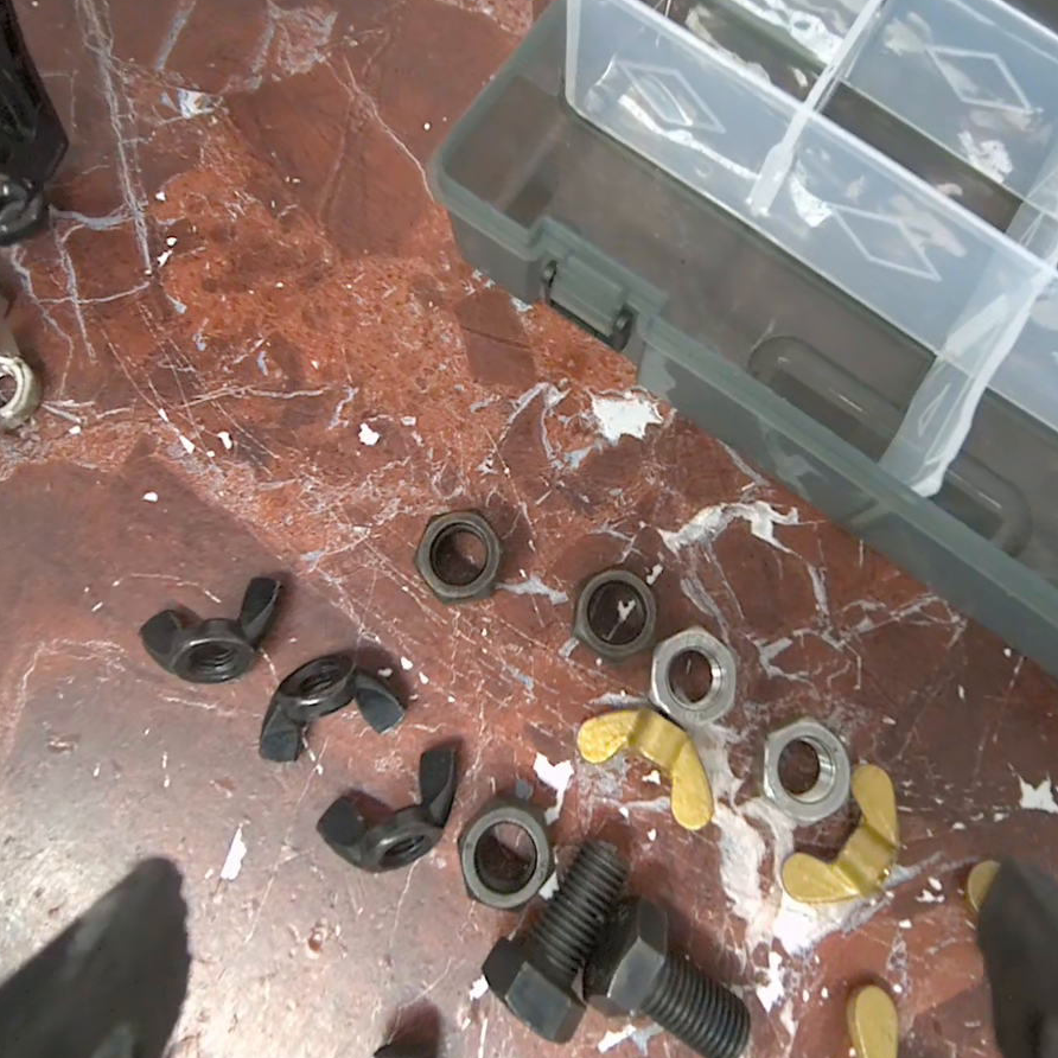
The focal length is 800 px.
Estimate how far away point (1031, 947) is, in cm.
8.3
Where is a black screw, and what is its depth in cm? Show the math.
Location: (639, 979)
Opposite edges: (600, 943), (748, 1014)
Apparent span = sqrt((748 - 600)^2 + (1014 - 943)^2) = 164 px
Actual span: about 4.3 cm
Distance from the camera = focal length * actual span / apparent span = 800 * 4.3 / 164 = 21.0 cm
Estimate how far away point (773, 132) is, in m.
0.218
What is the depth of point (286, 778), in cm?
22.2
